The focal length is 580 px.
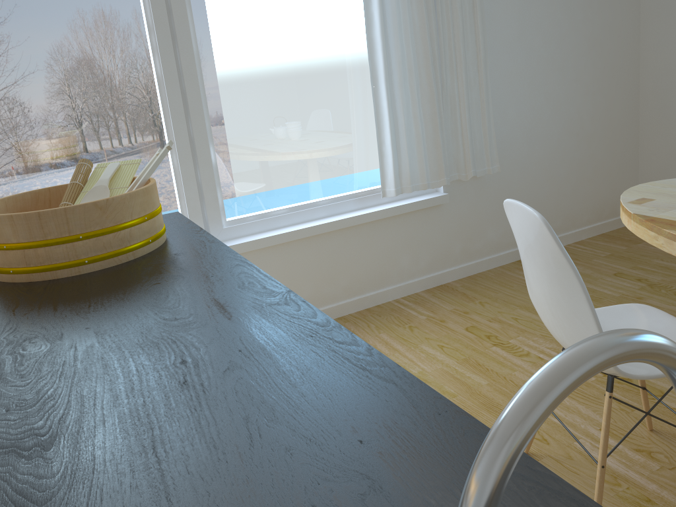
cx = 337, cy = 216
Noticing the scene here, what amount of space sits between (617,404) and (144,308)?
1864mm

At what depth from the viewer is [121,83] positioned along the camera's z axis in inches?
101

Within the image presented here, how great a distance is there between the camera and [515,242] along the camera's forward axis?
3.69 m

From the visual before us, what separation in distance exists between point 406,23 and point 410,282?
1.41 m

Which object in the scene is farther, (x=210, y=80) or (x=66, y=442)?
(x=210, y=80)

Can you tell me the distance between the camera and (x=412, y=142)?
308 cm

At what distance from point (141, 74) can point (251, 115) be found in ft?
1.77

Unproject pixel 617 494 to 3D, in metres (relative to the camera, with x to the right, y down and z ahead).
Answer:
(0.81, 0.81, 1.70)

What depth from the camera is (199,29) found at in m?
2.69

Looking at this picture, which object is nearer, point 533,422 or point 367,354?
point 533,422

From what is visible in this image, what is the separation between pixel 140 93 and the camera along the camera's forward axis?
261cm

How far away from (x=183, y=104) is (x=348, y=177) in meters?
0.94

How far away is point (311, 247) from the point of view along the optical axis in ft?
9.93

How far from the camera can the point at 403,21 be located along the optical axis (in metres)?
2.96

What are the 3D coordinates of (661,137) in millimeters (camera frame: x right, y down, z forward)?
(2174, -531, 3931)

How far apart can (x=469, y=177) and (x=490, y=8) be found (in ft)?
3.19

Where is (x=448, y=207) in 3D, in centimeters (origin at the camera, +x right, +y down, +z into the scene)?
(64, -5, 340)

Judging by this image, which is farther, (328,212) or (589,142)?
(589,142)

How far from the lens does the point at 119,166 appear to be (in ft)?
4.82

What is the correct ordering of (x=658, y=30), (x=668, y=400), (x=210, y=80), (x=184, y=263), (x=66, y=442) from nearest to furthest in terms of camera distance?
(x=66, y=442), (x=184, y=263), (x=668, y=400), (x=210, y=80), (x=658, y=30)

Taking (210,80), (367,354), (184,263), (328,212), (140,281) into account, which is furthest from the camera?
(328,212)

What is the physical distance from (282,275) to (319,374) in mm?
2335

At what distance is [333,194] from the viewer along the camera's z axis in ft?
10.3
